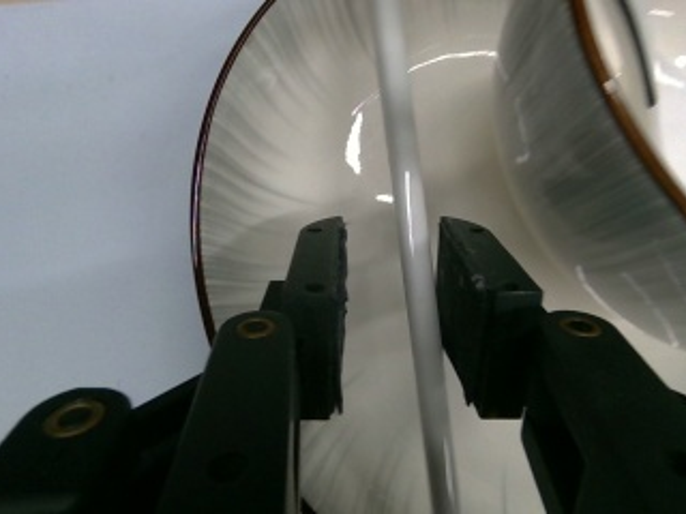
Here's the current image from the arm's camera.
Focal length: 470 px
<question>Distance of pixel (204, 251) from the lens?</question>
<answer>0.091 m</answer>
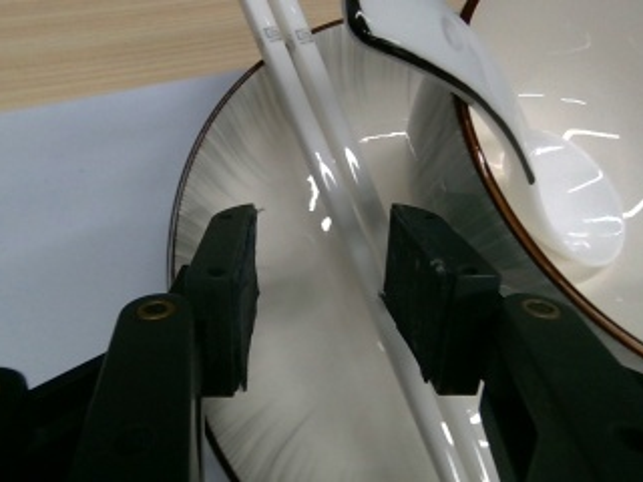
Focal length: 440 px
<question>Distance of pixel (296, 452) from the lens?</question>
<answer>0.114 m</answer>
